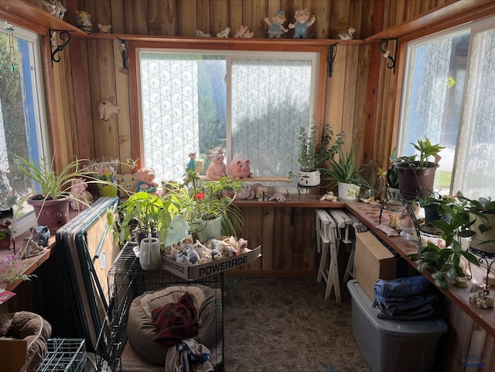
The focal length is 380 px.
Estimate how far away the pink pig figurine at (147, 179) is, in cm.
291.8
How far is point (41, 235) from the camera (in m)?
1.925
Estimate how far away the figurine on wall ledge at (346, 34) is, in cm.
291.0
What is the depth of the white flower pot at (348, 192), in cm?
300.4
